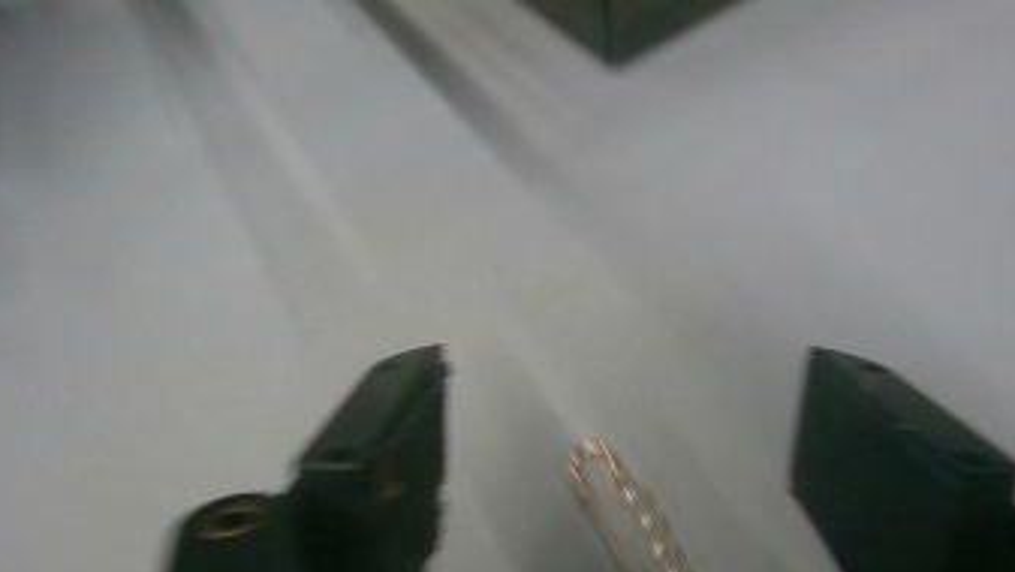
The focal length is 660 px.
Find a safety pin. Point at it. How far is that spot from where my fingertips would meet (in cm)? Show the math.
Where the fingertips would meet: at (607, 399), depth ≈ 11.2 cm
Safety pin: at (643, 549), depth ≈ 12.6 cm
Ahead = object depth − fingertip depth = 12.6 − 11.2 = 1.4 cm
Right of the fingertips ≈ 0.8 cm
Down from the fingertips ≈ 3.0 cm
Distance = √(ahead² + right² + down²) = √(1.4² + 0.8² + 3.0²) = 3.4 cm
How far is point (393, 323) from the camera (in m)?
0.16
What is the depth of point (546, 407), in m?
0.14
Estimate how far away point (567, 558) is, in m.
0.13
